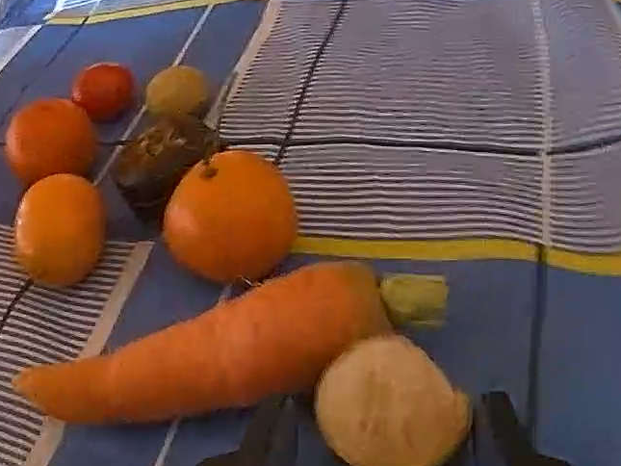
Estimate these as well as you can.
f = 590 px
<question>To set a block down between the yellowish fruit at (61, 218) and the carrot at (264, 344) in the image, which side of the yellowish fruit at (61, 218) should it go on, right or left?</question>
<answer>Right.</answer>
<question>Suppose a gust pushed the carrot rightward in the camera's view. Would that bring it nearer to the yellowish fruit at (61, 218) side to side?</question>
<answer>No.</answer>
